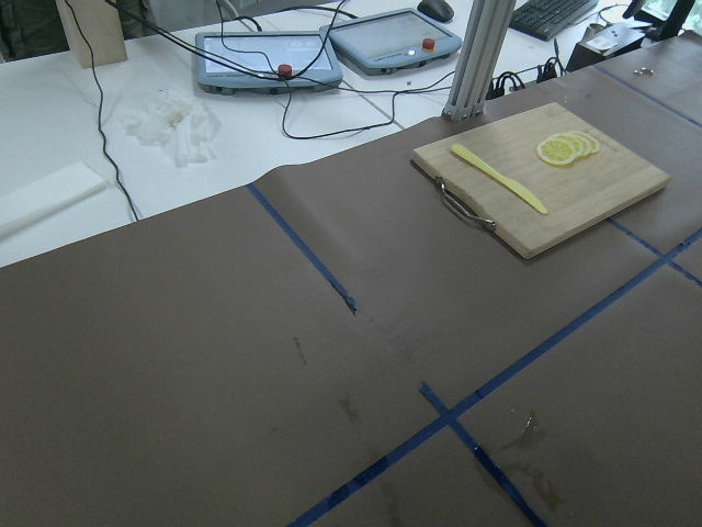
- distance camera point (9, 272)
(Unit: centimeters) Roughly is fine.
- I'd say 55cm.
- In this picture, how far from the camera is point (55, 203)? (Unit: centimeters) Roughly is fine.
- I'd say 76cm.
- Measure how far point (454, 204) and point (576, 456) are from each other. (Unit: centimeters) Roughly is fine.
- 35cm or so.
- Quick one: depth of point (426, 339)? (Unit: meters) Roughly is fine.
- It's roughly 0.55m from the lens.
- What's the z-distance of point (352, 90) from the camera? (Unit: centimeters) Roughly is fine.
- Around 109cm.
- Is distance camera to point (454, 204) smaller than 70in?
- yes
